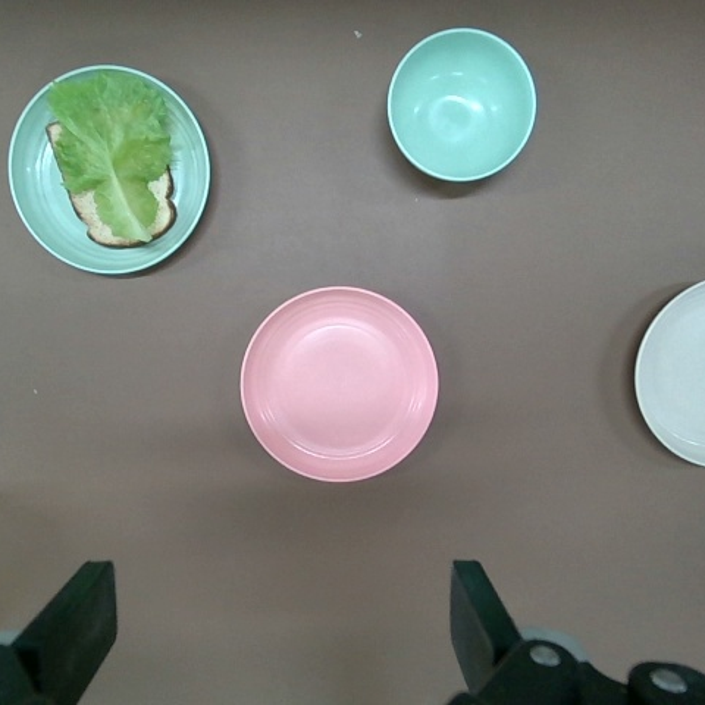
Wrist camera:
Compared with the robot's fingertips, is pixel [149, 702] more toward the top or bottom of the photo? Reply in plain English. Pixel [149, 702] is nearer the bottom of the photo than the robot's fingertips.
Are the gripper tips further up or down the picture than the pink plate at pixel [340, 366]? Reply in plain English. The gripper tips are further down in the picture.
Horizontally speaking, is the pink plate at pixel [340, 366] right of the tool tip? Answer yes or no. yes
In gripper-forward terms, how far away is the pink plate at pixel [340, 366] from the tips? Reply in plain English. Moving straight along its axis, the tool tip reaches the level of the pink plate at pixel [340, 366] after 42.9 cm.
